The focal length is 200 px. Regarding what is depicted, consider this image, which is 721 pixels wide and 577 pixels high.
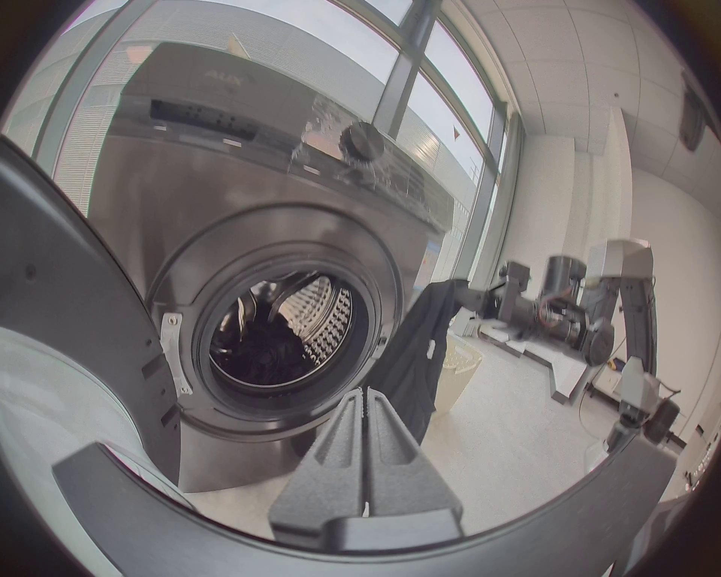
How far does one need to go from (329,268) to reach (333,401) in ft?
1.025

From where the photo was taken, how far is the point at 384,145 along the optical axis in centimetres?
25.2

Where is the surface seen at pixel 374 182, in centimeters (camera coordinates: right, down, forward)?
(2.0, -15.0, 25.6)

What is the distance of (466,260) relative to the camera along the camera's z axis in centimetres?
185.9

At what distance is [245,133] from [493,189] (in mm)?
2374

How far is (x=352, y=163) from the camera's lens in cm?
22.6

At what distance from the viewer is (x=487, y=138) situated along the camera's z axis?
152.6 centimetres

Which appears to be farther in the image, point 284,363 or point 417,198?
point 284,363

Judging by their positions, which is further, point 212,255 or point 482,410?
point 482,410

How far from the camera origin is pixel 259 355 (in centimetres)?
40.0

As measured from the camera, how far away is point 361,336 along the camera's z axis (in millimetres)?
401

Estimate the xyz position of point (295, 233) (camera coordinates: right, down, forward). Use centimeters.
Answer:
(-8.3, -6.9, 23.4)

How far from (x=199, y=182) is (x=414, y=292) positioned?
1.366ft

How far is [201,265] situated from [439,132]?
168.0cm

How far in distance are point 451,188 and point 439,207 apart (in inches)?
55.22

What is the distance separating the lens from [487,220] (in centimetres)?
178.5

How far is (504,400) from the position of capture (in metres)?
1.012

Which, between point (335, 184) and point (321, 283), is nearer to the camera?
point (335, 184)

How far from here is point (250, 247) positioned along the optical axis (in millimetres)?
207

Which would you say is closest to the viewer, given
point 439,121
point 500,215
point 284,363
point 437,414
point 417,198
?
point 417,198

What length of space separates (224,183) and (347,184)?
0.484 feet

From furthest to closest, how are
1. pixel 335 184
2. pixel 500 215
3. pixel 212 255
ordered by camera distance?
pixel 500 215, pixel 335 184, pixel 212 255

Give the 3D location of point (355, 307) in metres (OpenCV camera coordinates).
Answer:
(-0.011, 0.041, 0.393)
